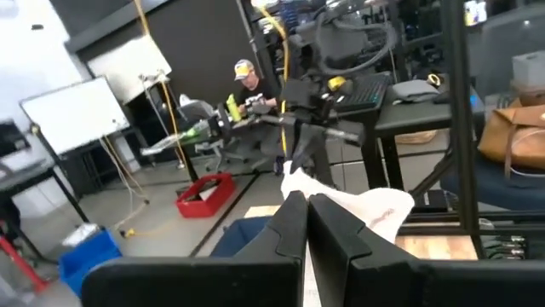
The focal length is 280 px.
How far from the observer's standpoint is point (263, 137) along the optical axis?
2.926m

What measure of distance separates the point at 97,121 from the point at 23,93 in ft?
2.783

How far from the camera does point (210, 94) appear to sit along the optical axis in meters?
3.652

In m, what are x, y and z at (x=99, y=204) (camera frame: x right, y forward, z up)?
(-2.646, 4.114, -0.719)

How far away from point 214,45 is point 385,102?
2.805 meters

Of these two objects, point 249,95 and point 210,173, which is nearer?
point 249,95

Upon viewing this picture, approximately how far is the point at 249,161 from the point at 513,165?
257.6cm

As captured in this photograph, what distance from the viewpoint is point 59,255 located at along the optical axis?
284.2 centimetres

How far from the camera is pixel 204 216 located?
277.8 cm

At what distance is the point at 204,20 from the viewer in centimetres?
331.4

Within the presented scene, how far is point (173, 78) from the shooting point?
375.4 centimetres

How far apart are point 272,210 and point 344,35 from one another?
2.805ft

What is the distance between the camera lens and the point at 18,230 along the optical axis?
2.535m

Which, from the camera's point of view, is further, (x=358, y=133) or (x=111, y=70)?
(x=111, y=70)

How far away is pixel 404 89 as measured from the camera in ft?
3.688

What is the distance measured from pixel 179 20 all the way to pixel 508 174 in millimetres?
3597

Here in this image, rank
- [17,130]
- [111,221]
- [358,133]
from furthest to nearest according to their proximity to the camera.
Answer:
[111,221], [17,130], [358,133]

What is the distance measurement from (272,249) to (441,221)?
33.11 inches

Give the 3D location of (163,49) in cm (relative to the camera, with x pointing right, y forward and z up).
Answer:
(-146.5, 361.3, 141.3)

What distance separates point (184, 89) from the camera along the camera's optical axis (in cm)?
375.3

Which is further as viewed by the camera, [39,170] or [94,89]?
[94,89]

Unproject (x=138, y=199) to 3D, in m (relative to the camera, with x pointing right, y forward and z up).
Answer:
(-1.896, 3.807, -0.592)

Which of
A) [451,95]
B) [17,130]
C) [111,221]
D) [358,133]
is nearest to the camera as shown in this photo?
[358,133]
